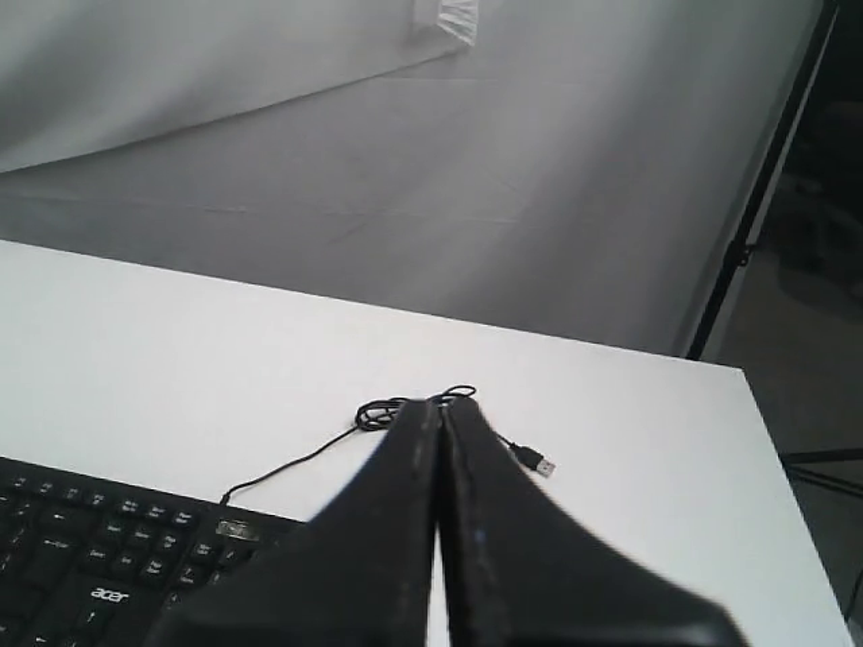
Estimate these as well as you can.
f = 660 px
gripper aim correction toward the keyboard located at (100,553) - 20.7 centimetres to the left, 22.7 centimetres down.
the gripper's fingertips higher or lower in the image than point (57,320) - Lower.
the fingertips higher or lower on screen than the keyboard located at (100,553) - Higher.
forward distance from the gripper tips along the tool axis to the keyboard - 24.3 centimetres.
